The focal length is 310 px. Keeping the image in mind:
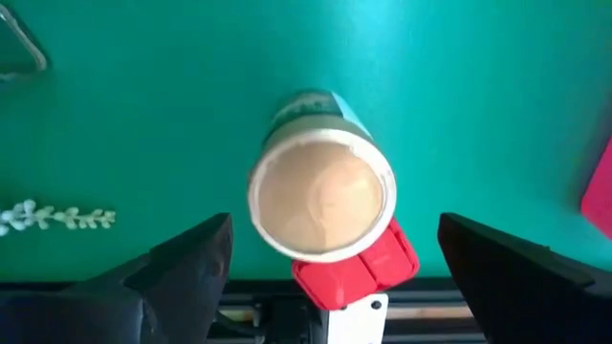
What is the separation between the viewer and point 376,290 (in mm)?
182

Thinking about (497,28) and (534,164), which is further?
(534,164)

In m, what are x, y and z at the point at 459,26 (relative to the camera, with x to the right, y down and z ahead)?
(0.097, -0.096, 0.202)

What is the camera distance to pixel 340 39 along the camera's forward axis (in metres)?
0.202

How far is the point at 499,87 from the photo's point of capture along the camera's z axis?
0.721 feet

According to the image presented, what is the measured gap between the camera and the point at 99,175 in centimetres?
23.3

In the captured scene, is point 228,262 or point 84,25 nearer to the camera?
point 228,262

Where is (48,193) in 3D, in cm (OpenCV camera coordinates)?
(-20.4, 1.6, 23.7)

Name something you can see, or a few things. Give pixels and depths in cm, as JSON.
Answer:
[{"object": "tan-topped cylinder", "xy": [320, 200], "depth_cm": 12.0}, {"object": "red box", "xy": [356, 269], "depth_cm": 17.5}]

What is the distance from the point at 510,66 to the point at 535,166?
8.7 centimetres

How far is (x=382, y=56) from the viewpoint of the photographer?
0.208m

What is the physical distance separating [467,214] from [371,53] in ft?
0.516

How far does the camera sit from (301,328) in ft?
0.777

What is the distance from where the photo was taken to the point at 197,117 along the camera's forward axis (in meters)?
0.219

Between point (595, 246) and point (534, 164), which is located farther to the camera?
point (595, 246)

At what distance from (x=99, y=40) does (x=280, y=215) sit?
0.576ft

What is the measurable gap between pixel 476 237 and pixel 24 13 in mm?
269

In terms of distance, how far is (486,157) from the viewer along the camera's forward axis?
9.52 inches
